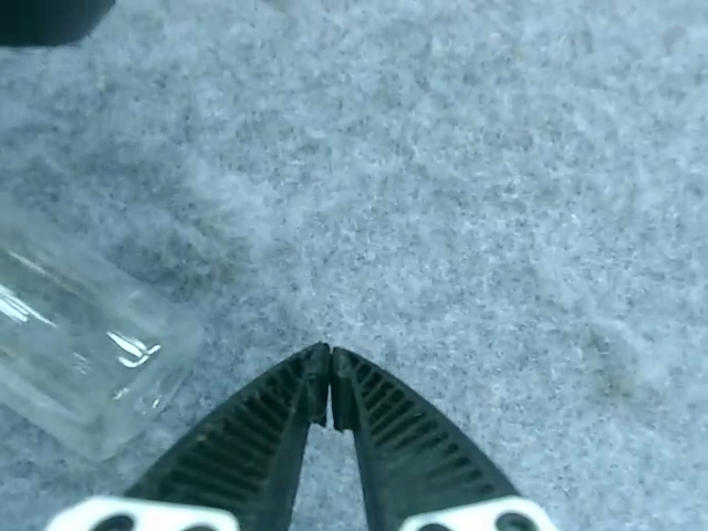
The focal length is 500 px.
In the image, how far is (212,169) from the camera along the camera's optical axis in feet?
0.522

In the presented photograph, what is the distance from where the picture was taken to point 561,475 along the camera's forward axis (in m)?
0.153

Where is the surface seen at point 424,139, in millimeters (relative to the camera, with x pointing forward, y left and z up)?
(165, -19, 42)

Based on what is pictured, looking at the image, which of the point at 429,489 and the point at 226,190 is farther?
the point at 226,190

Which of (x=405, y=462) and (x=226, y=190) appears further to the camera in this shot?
(x=226, y=190)

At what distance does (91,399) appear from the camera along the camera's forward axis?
0.147 meters

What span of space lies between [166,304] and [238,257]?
2.6cm

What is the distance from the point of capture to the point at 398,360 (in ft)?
0.507

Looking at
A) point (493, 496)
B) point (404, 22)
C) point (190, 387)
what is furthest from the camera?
point (404, 22)

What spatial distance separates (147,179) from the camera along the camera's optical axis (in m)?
0.157

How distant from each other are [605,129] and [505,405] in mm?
98

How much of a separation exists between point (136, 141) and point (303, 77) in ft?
0.188

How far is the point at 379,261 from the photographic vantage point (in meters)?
0.158

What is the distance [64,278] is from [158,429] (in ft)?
0.177

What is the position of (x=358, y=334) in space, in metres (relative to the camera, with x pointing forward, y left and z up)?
(0.155, 0.002, -0.021)

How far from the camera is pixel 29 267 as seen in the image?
15.2 centimetres

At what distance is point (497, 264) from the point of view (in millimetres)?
160

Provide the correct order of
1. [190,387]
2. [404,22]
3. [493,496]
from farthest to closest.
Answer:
1. [404,22]
2. [190,387]
3. [493,496]

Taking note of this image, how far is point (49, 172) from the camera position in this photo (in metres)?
0.156

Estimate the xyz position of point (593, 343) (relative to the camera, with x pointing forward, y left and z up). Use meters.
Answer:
(0.158, -0.072, -0.024)

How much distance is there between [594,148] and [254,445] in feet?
0.468

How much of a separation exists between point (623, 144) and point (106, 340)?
17.7cm
